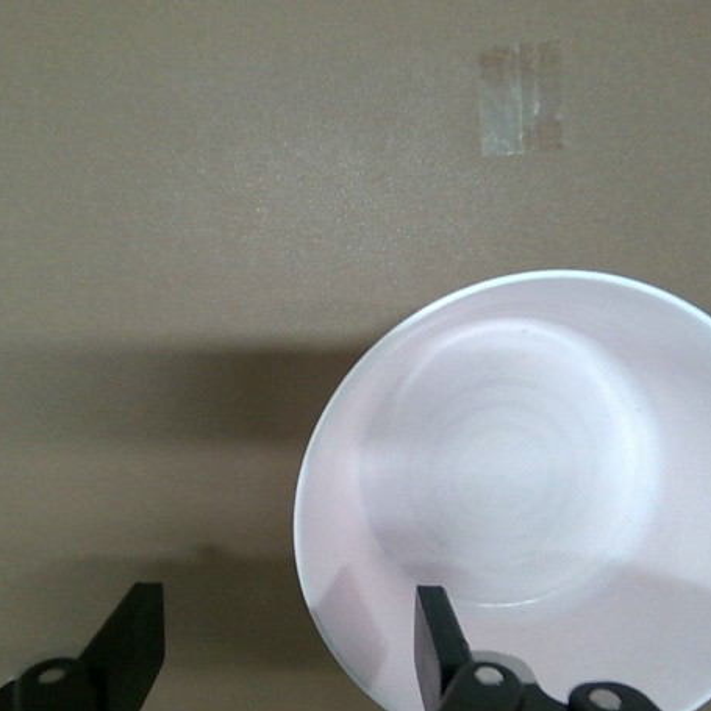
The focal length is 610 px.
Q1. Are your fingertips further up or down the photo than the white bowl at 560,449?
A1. down

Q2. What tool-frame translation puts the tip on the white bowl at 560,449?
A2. 8.0 centimetres right, then 4.0 centimetres up, then 2.0 centimetres forward

